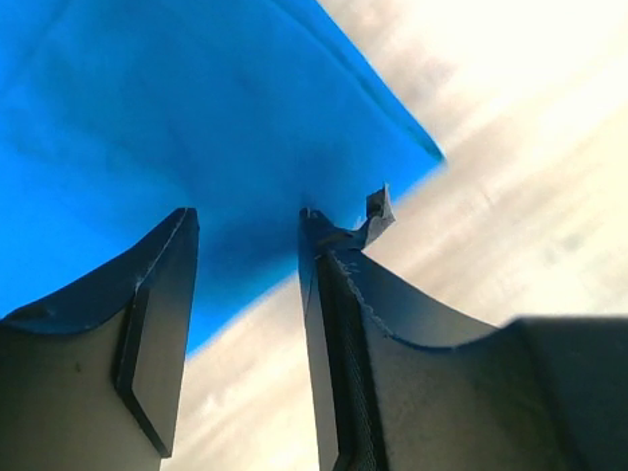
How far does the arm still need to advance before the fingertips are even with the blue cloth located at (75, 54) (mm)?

30 millimetres.

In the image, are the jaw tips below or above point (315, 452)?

Above.

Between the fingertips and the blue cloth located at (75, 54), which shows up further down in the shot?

The fingertips.

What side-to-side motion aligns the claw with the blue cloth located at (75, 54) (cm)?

4.6 centimetres to the left.

